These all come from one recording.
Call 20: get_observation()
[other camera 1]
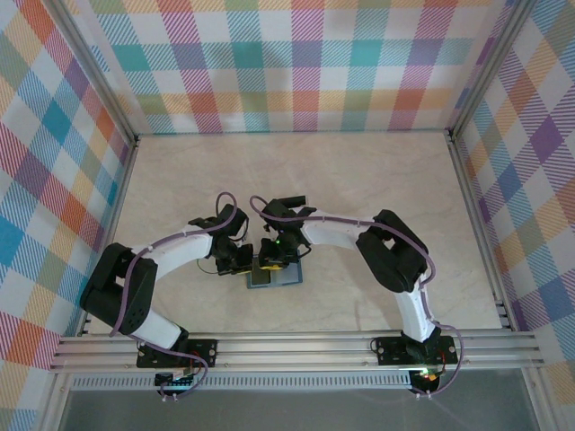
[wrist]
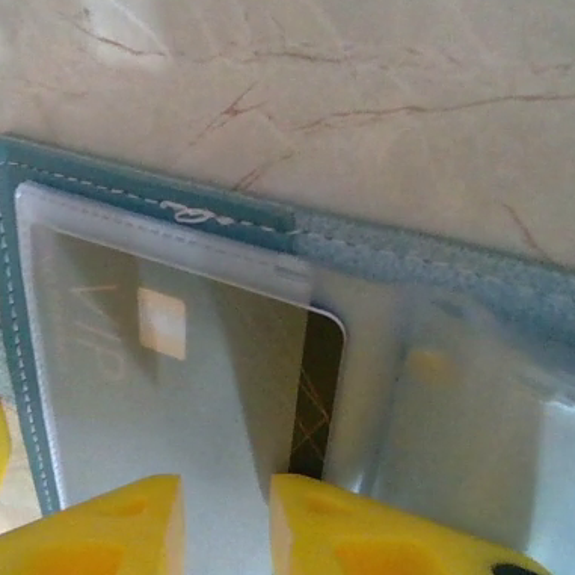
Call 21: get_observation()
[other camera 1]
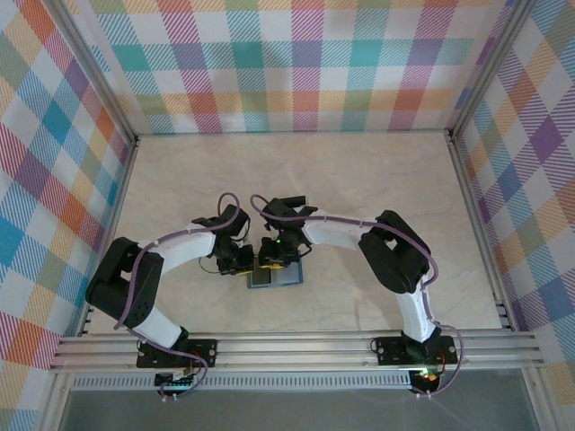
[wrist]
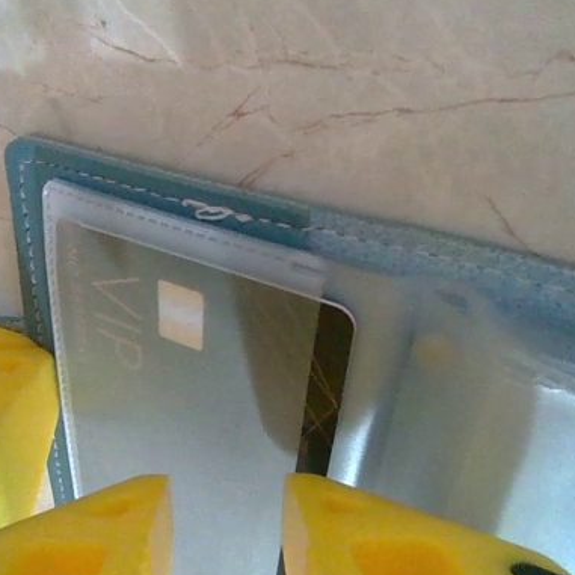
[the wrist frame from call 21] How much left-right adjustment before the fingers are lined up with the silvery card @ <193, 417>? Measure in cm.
left by 0.6 centimeters
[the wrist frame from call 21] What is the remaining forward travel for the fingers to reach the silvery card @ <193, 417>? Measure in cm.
1.8 centimeters
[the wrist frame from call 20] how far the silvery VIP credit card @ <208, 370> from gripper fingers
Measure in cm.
2.2 centimeters
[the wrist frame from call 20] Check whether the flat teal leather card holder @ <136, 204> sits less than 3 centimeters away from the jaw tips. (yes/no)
no
